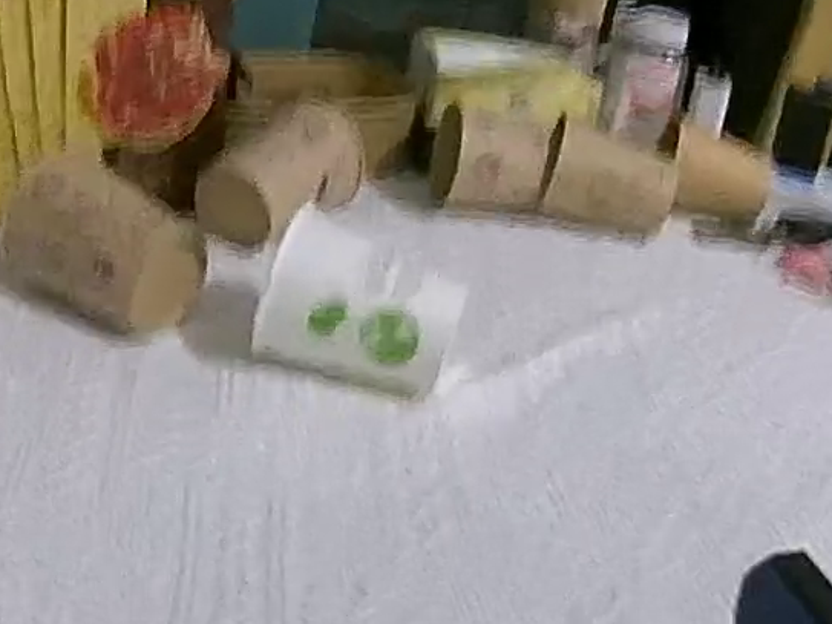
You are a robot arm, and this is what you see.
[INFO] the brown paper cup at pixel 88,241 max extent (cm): 10.2
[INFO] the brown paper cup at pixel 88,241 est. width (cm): 6.5
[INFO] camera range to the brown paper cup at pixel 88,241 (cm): 42.6
